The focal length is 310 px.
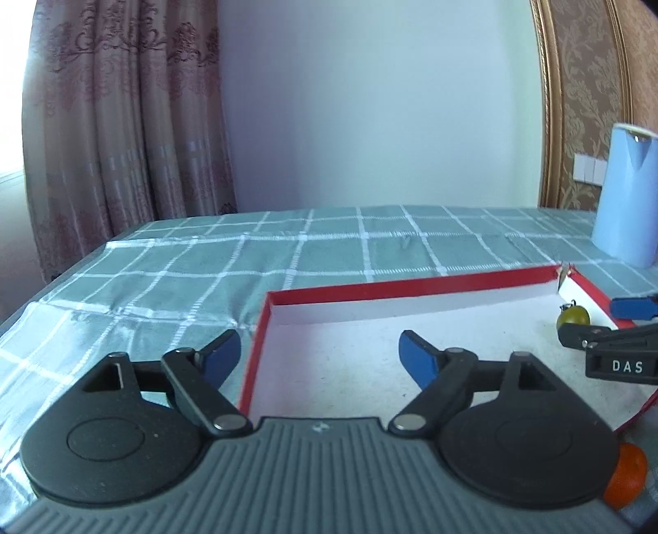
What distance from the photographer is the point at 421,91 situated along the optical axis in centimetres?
90.2

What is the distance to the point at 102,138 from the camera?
63.4cm

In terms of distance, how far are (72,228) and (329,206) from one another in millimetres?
918

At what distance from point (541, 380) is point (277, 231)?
1.407 feet

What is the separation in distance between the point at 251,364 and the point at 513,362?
151 mm

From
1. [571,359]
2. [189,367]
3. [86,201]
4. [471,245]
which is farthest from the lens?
[86,201]

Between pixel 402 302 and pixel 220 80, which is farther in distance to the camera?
pixel 220 80

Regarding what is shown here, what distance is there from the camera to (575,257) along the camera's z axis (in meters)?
0.348

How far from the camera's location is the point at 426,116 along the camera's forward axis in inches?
36.83

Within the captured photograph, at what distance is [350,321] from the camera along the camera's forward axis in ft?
0.872

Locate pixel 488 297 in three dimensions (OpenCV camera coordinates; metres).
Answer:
(0.164, 0.036, 0.268)

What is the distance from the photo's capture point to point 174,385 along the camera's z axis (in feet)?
0.251

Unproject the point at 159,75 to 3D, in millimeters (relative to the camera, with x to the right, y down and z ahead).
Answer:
(-516, -591, 747)

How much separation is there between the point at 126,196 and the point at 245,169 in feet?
1.924

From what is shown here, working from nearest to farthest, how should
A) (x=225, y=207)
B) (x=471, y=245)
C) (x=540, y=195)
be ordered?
(x=471, y=245), (x=540, y=195), (x=225, y=207)

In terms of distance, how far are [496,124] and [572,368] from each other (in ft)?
3.171

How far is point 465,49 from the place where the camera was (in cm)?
77.8

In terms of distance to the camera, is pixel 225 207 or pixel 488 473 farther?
pixel 225 207

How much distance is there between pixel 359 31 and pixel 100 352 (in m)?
1.161

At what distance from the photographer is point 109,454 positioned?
0.041 metres

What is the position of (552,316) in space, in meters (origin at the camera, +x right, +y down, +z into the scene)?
(0.228, 0.055, 0.236)

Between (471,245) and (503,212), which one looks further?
(503,212)

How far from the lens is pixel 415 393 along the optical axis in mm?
187
